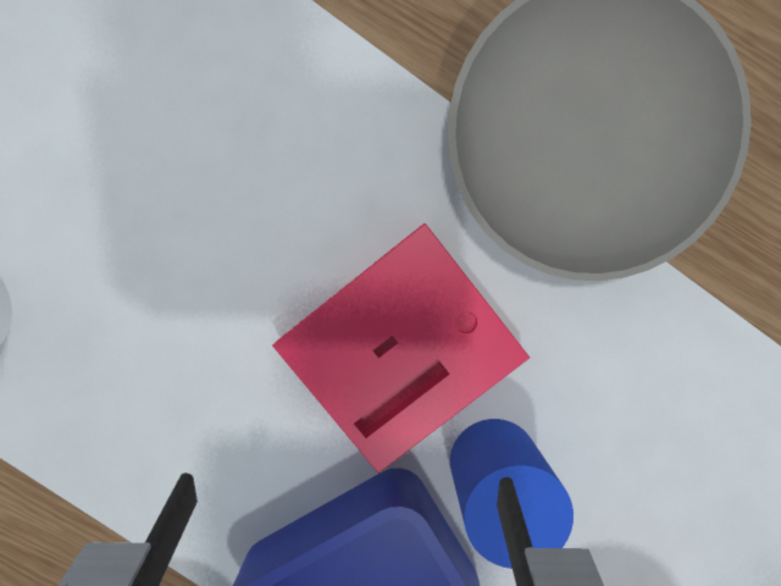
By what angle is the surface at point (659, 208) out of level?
39°.
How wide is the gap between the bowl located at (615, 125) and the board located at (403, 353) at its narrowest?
1.8cm.
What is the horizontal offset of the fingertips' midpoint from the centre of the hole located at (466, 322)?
5.2cm.
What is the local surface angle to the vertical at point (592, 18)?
45°.
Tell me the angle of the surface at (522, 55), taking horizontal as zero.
36°.
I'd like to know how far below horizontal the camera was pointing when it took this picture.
84°.
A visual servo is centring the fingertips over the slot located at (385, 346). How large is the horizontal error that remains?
2.0cm.
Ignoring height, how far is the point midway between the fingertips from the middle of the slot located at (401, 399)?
1.6cm.
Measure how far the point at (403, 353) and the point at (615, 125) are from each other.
13.3cm.
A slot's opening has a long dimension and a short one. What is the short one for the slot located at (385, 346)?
0.4cm.
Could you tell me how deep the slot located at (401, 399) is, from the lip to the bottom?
1.1cm.
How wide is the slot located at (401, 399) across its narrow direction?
0.9cm.
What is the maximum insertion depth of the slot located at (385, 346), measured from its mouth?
0.7cm.
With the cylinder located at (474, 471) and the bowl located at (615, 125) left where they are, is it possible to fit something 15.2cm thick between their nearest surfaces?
Nope.
